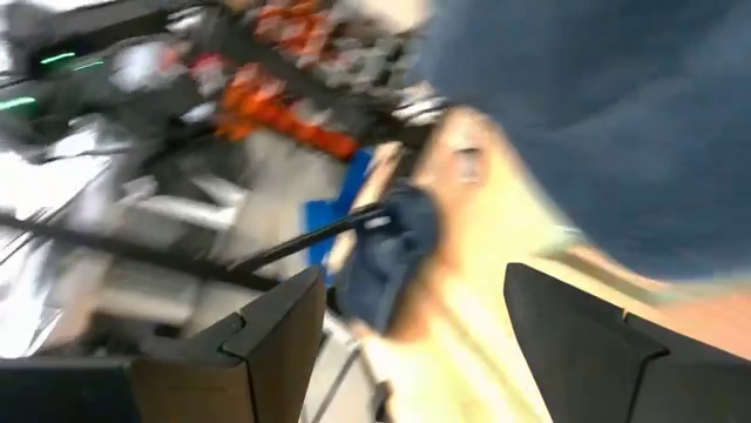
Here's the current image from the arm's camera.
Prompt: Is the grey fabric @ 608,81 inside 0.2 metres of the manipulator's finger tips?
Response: yes

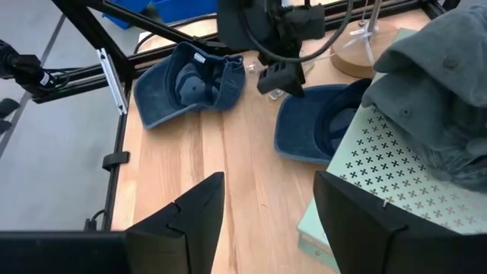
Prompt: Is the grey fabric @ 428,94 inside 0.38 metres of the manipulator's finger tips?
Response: yes

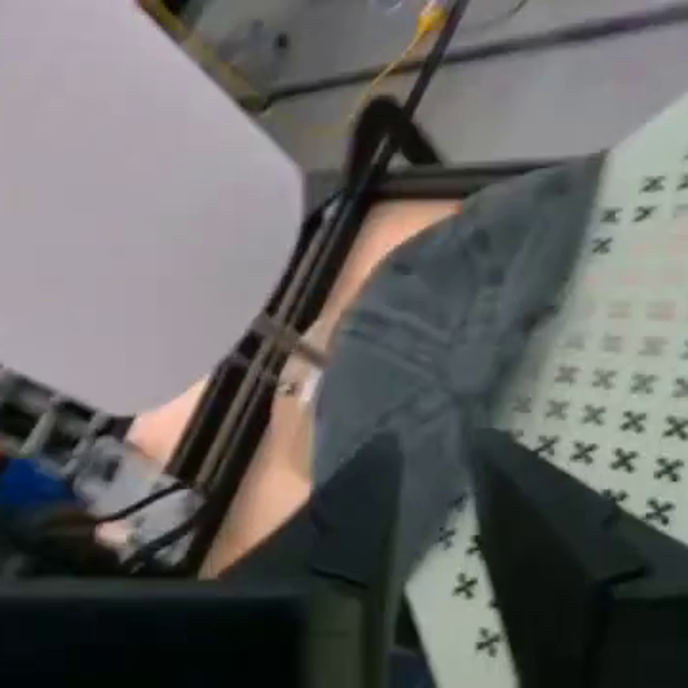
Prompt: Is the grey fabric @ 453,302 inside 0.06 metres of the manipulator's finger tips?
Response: no

